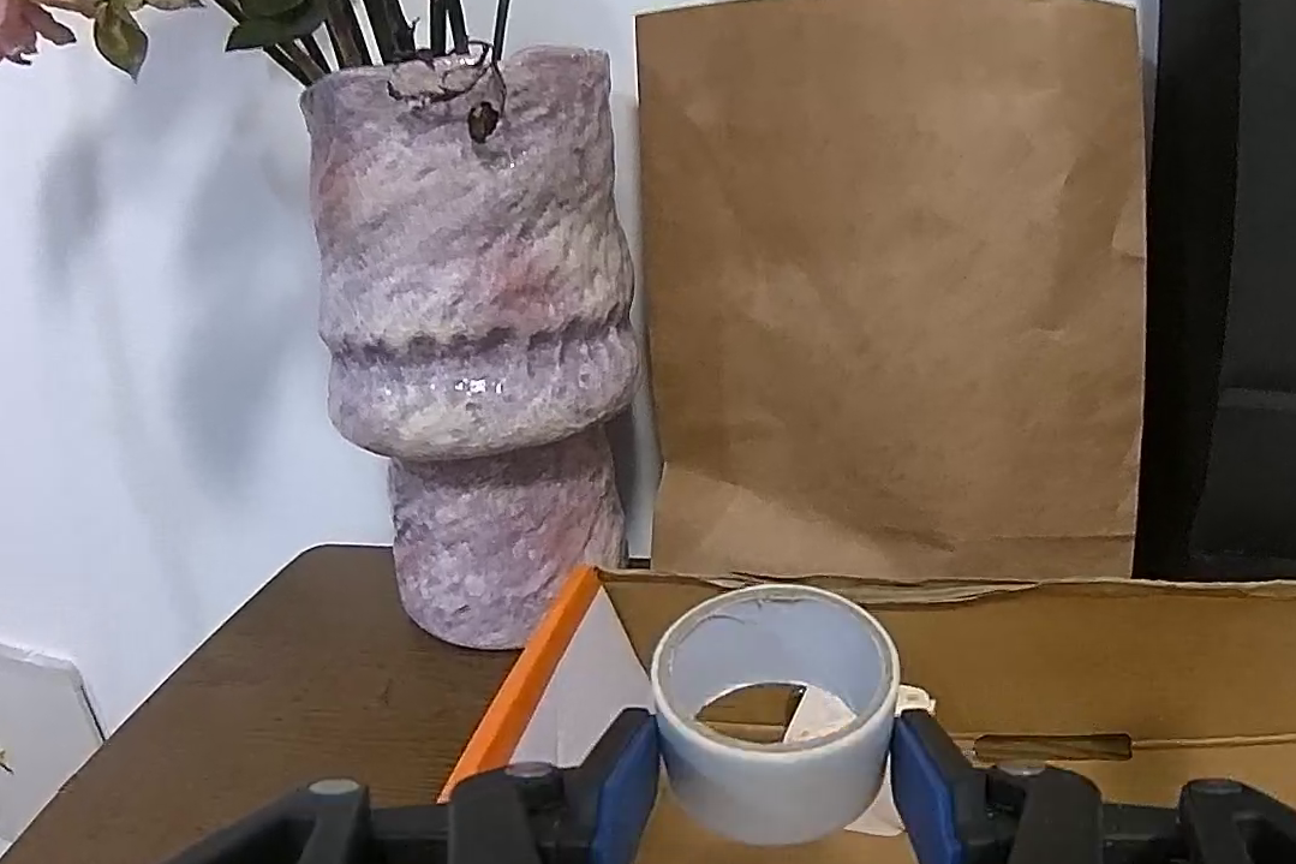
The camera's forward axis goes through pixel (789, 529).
Input: Along the camera axes (x forward, y left, z up), how far is the white tape roll from the camera in each direction? Give signed values in cm.
Output: (13.5, 0.2, -4.4)
